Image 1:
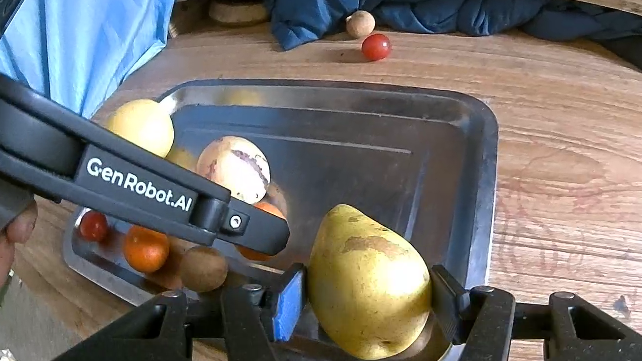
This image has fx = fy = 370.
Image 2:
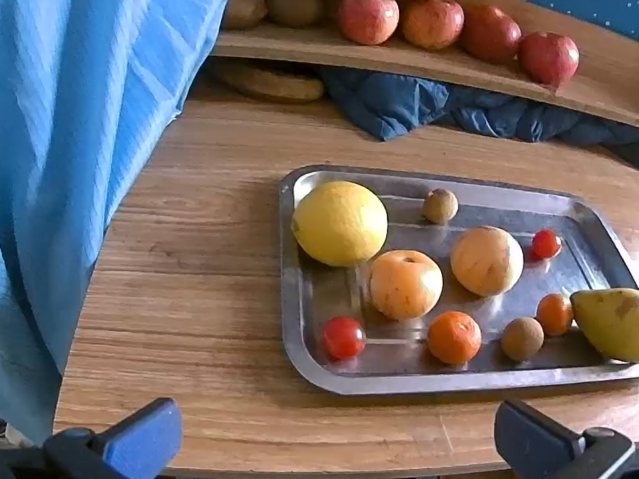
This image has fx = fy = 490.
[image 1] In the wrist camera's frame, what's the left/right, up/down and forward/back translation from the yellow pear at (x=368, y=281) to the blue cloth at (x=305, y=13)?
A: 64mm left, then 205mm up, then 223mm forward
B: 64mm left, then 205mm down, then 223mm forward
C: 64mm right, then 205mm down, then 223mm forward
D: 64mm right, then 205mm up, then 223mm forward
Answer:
A
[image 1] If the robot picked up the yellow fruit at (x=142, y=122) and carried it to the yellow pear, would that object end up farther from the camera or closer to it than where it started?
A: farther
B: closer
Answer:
B
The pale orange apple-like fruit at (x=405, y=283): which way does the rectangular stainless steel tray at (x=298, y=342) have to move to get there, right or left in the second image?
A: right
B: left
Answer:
A
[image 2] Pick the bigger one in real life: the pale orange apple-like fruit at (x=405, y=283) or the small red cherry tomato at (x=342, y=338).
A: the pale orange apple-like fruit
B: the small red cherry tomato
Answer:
A
